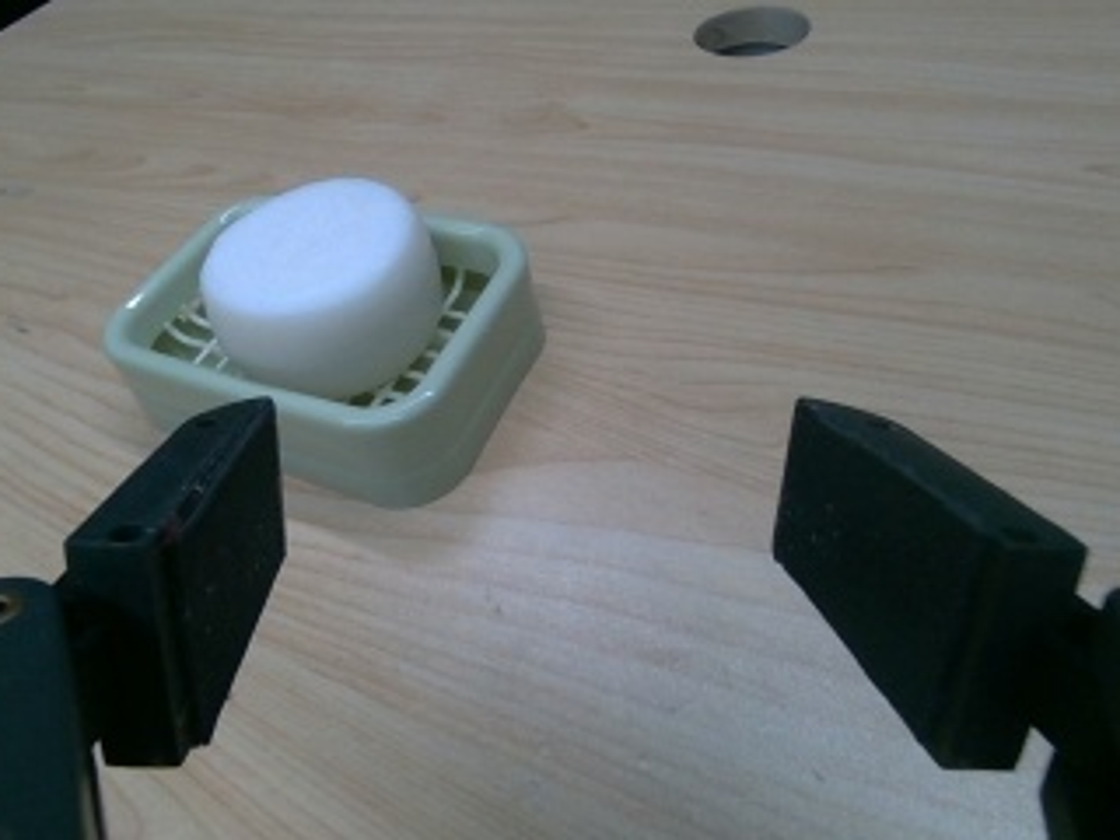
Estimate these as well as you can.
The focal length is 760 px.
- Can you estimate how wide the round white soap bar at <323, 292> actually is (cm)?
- 6.2 centimetres
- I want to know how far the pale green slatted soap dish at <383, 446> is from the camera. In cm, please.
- 19.1 centimetres
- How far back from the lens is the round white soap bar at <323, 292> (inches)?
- 7.6 inches
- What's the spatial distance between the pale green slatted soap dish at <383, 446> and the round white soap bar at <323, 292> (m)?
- 0.042 metres
